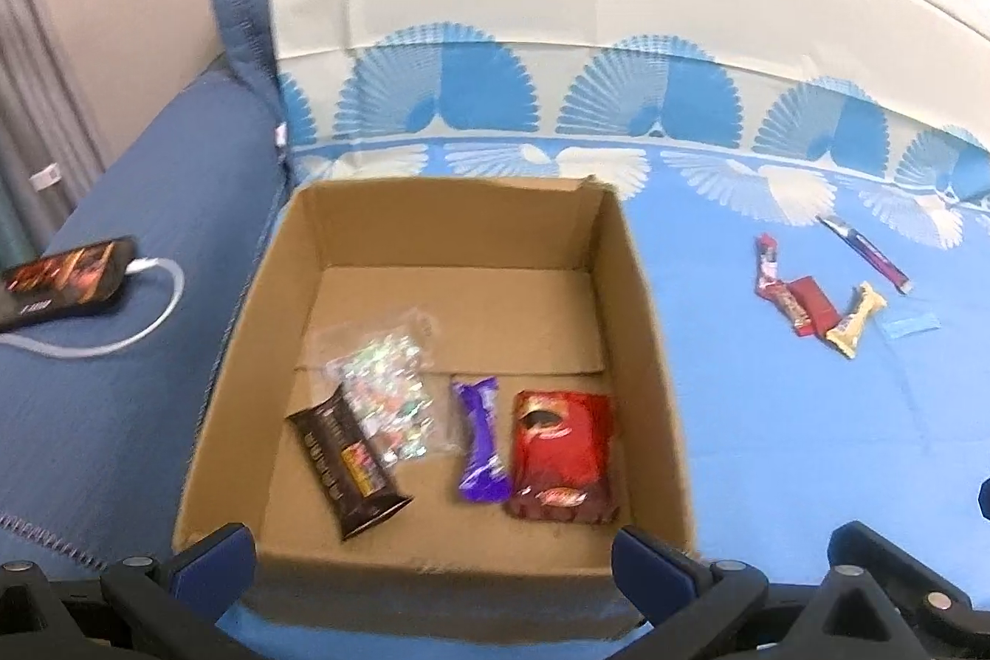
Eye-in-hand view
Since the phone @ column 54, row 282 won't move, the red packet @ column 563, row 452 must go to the left in the image to meet it.
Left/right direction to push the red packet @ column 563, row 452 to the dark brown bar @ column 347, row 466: left.
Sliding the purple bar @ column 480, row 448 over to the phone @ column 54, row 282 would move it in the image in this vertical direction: up.
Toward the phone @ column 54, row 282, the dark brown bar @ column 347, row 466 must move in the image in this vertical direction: up.
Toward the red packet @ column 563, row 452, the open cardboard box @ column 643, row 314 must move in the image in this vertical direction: down.
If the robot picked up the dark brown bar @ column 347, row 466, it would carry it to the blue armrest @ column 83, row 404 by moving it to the left in the frame.
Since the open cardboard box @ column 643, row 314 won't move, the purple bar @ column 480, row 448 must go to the right in the image to meet it.
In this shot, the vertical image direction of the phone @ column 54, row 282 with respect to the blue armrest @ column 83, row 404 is up.
